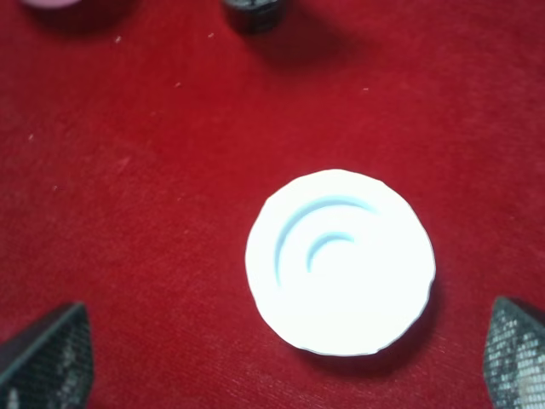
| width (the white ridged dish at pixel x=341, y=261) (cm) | 10 |
